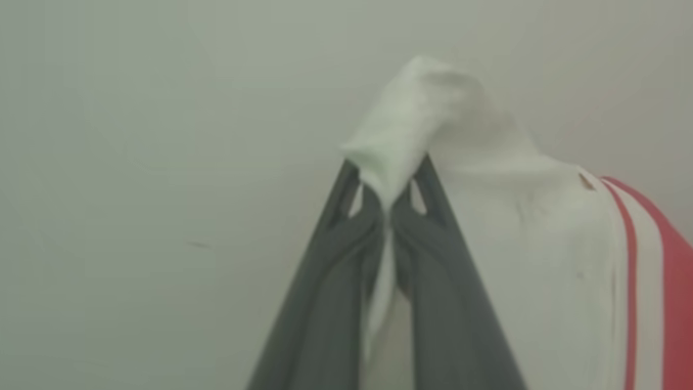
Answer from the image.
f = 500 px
**Need the closer of the point at (x=104, y=249) and the point at (x=555, y=32) to the camera.**
The point at (x=555, y=32)

**Estimate how far from the lens the point at (x=16, y=191) is. Give it in cm.**
34.7cm

**Find out if the point at (x=233, y=146) is farther than 50cm from the camera
(Y/N)**
N

**Range to the point at (x=215, y=259)? Give it in cm.**
35.8cm

